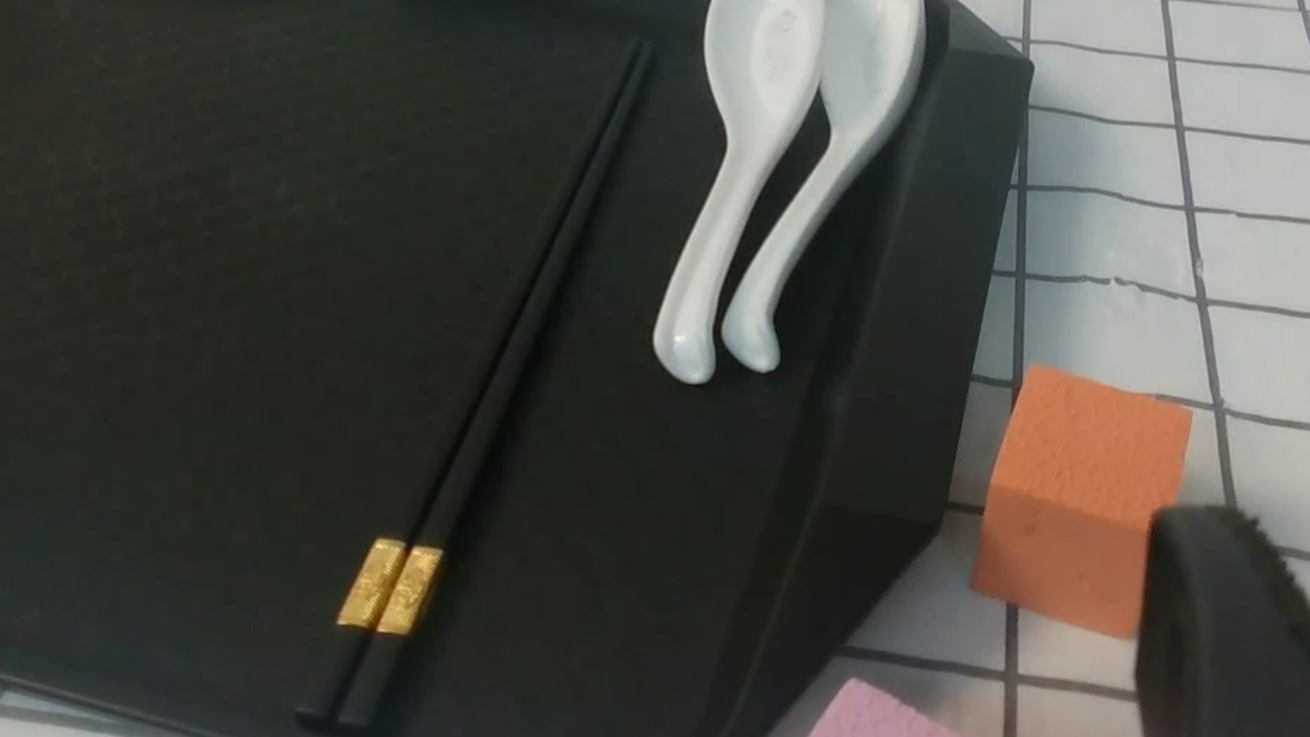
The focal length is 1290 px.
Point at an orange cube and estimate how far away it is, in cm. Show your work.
Pixel: (1080, 497)
Opposite edges: (1044, 614), (1115, 387)
Span in pixels = √((1115 − 1044)² + (614 − 387)²) = 238 px
Physical span ≈ 4.9 cm
Distance = focal length × physical span ÷ span in pixels = 1290 × 4.9 ÷ 238 = 26.6 cm
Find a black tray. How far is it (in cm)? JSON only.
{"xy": [134, 229], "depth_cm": 34.7}
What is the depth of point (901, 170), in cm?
34.8
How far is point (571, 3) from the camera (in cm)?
44.0
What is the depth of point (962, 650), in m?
0.262
